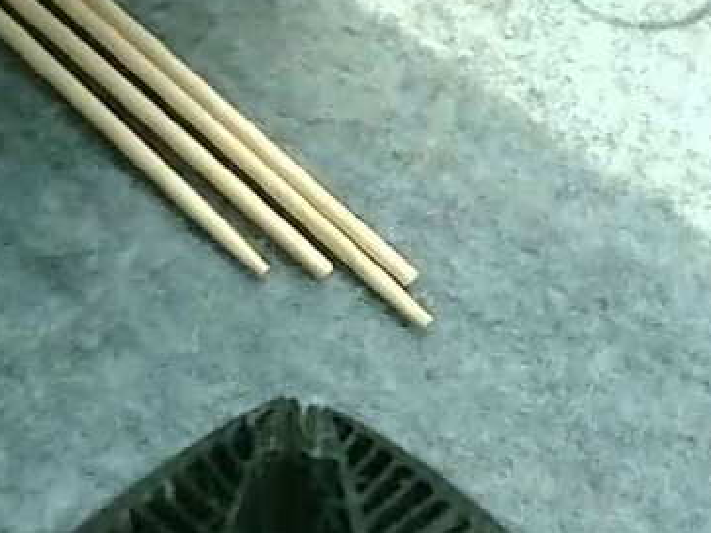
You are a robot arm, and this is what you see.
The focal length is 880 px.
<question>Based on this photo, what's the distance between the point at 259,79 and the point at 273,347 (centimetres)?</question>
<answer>7.6</answer>
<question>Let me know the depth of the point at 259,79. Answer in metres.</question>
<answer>0.248</answer>
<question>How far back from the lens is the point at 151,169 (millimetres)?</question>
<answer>231</answer>
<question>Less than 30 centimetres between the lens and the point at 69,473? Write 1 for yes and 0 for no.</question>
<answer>1</answer>
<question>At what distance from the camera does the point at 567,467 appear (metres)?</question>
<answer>0.241</answer>
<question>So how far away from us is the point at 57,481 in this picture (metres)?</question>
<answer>0.212</answer>
